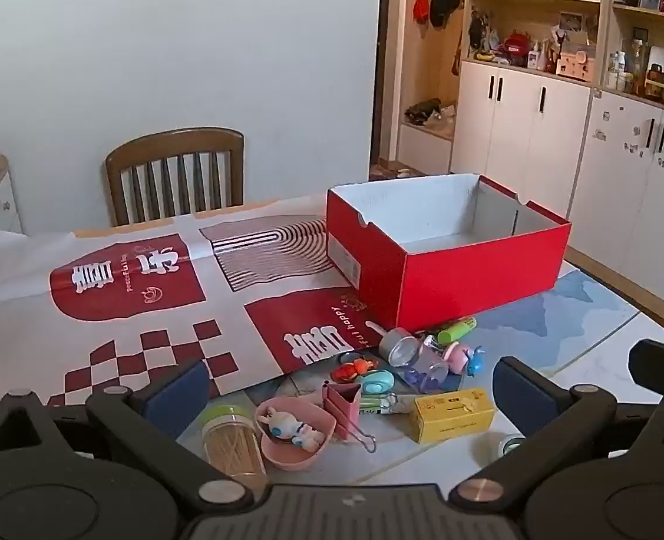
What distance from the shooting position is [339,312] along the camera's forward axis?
0.537 metres

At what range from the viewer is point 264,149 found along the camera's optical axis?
1474mm

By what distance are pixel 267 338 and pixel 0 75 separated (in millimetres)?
1200

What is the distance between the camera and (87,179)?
1218mm

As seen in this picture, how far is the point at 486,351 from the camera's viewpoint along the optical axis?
1.588 ft

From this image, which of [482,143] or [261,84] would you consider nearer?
[261,84]

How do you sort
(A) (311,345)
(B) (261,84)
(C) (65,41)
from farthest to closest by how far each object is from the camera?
(B) (261,84), (C) (65,41), (A) (311,345)

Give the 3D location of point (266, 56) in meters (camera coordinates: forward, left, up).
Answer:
(1.323, 0.222, 0.700)

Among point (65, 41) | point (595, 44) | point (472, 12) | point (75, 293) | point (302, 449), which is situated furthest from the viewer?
point (472, 12)

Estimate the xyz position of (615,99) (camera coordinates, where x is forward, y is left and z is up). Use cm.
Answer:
(175.5, -141.2, 84.5)

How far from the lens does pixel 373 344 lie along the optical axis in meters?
0.488

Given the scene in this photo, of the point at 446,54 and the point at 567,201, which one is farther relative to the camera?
the point at 446,54

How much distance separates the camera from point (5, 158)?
3.394 feet

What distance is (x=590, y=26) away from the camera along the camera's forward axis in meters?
1.996

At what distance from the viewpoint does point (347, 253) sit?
0.588 metres

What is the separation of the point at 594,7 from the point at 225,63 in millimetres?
1983

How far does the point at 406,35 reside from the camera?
3.026 meters

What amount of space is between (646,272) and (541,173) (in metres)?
0.846

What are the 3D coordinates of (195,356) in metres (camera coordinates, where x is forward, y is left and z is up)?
(0.464, 0.150, -0.095)

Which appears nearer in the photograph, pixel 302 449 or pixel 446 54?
pixel 302 449

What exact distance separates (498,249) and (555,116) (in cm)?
208.3

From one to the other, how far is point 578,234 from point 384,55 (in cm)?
205.5

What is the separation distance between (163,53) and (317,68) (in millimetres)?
538
